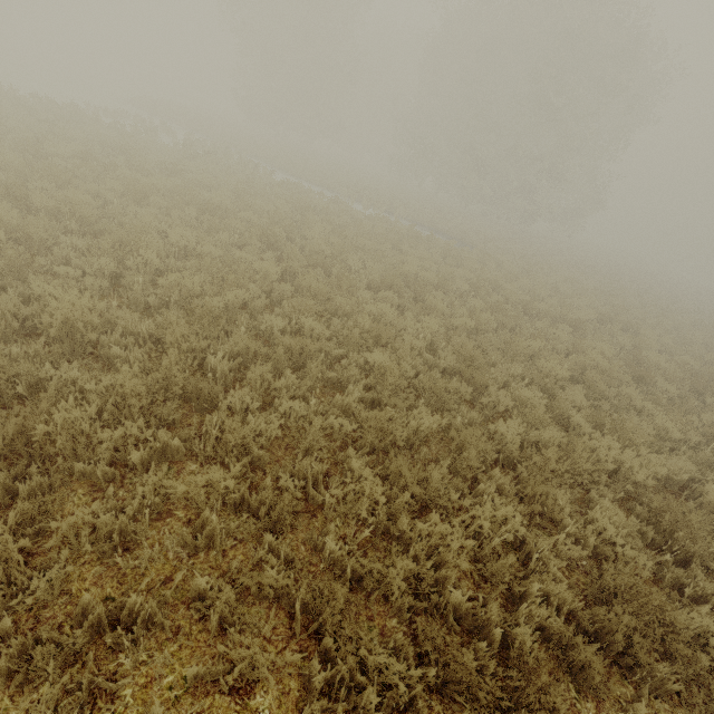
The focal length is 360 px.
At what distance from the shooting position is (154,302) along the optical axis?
19.4 ft

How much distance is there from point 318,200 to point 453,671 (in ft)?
53.8

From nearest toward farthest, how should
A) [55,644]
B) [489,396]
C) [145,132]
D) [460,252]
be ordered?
[55,644] < [489,396] < [460,252] < [145,132]

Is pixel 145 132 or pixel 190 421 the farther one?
pixel 145 132

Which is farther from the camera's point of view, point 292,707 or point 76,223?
point 76,223

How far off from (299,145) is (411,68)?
684 inches

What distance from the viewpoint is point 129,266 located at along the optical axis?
6.57 m

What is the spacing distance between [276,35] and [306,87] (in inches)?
198

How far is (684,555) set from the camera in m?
4.25

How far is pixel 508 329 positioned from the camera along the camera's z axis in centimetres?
1000

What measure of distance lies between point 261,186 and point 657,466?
1603cm

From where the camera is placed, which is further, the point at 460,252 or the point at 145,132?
the point at 145,132

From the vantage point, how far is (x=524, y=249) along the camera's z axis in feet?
77.2

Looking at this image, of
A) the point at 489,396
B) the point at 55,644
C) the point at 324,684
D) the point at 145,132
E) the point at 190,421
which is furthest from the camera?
the point at 145,132

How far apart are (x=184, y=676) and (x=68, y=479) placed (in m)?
1.98

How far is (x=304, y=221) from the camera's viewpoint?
13.1 metres

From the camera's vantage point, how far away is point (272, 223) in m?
10.8

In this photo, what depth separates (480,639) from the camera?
128 inches

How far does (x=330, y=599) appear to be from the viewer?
2791 millimetres

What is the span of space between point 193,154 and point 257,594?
18676 mm
